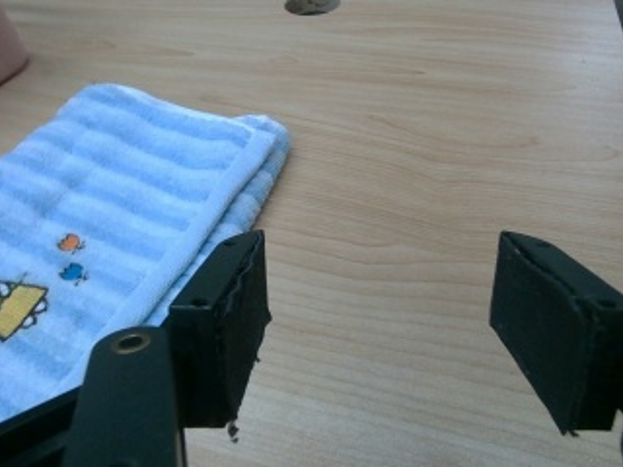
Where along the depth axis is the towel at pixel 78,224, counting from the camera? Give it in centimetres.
Maybe 20.0 cm.
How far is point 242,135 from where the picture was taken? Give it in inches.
Roughly 8.6 in.
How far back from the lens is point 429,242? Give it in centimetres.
I'd say 19.2 cm.
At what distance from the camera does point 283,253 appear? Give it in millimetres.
Somewhere near 196 mm.
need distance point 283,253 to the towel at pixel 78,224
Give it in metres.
I get 0.094 m.
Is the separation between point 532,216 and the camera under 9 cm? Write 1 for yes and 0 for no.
0
